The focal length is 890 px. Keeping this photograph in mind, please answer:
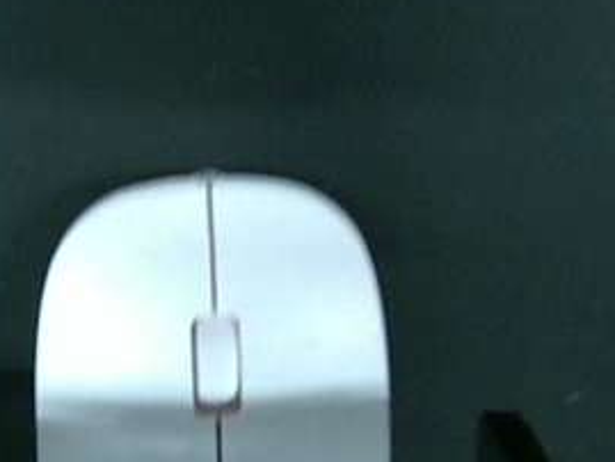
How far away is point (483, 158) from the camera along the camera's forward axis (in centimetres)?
16.3

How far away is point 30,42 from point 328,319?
6.7 centimetres

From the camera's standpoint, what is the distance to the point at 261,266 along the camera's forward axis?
0.147 m

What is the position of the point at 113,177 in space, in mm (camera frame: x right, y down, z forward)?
(-34, -10, 153)

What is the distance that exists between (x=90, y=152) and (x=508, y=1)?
7.8 centimetres

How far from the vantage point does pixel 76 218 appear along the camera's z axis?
154 millimetres

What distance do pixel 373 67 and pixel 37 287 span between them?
71mm

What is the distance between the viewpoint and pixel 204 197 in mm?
145

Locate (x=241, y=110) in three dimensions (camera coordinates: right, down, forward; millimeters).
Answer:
(-12, -21, 152)

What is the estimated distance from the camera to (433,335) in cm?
17.3

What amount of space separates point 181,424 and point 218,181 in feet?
0.132

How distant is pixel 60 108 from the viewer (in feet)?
0.483

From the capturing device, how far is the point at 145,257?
0.144 m

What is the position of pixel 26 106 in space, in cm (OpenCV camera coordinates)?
(-4.7, -2.1, 14.6)

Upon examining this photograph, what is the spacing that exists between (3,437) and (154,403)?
3.7cm

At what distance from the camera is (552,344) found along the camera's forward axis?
0.178m

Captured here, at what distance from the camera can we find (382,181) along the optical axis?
16.1 centimetres

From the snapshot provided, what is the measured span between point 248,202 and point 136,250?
0.020 m
